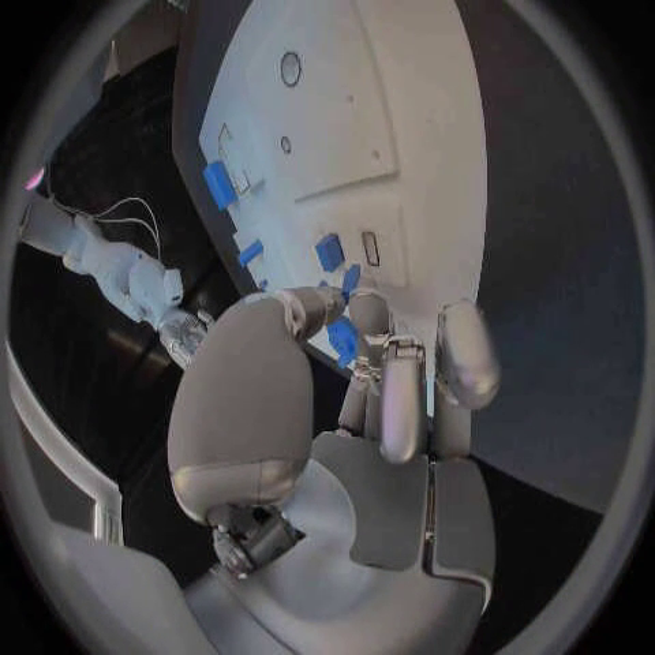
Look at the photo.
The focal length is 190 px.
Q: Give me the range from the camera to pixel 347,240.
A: 14.7 centimeters
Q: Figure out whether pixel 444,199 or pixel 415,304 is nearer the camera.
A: pixel 444,199
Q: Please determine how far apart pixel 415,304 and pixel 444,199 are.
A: 7.5 centimeters
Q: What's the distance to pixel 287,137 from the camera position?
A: 11.9 centimeters
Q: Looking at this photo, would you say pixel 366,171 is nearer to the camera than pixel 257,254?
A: yes
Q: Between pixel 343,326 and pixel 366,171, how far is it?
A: 14.9 centimeters
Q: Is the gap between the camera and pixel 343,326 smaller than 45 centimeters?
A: yes
